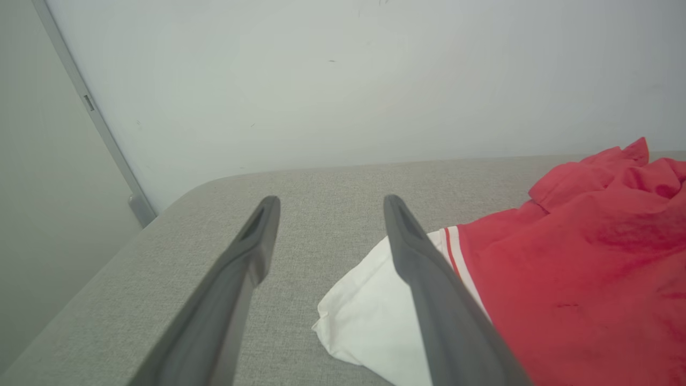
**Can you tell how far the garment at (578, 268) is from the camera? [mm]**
207 millimeters

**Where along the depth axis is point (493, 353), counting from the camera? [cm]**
5.1 centimeters

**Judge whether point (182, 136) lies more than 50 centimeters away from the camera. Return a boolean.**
true

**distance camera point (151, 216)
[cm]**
82.3 centimeters

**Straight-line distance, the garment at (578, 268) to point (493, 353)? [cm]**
23.1 centimeters

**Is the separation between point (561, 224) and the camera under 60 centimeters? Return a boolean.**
true

